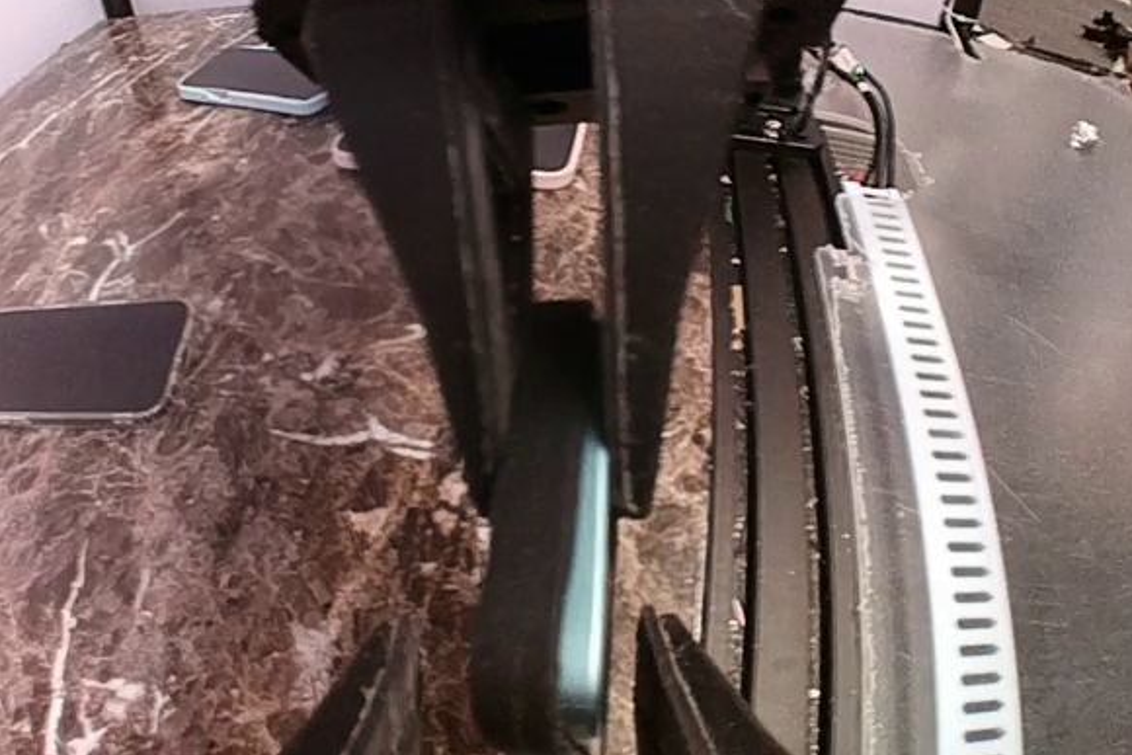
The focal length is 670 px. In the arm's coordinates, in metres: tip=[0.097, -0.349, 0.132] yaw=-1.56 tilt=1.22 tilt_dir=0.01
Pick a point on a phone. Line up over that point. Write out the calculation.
Phone: at (92, 359)
Spot straight below the gripper: (529, 648)
Error right in the picture ~ -0.210 m
Error up in the picture ~ 0.154 m
Picture right, in the arm's axes = (cos(yaw), sin(yaw)) = (cos(-1.56), sin(-1.56)) = (0.011, -1.000)
Picture up, in the arm's axes = (-sin(yaw), cos(yaw)) = (1.000, 0.011)
Move = error right * picture right + error up * picture up = -0.210 * (0.011, -1.000) + 0.154 * (1.000, 0.011) = (0.152, 0.212) m
Goal = tip + move = (0.097, -0.349) + (0.152, 0.212) = (0.249, -0.137) m
Distance to move = sqrt(0.152**2 + 0.212**2) = 0.261 m
Lined up to begin with (within 0.02 m)? 0.261 >= 0.02, so no
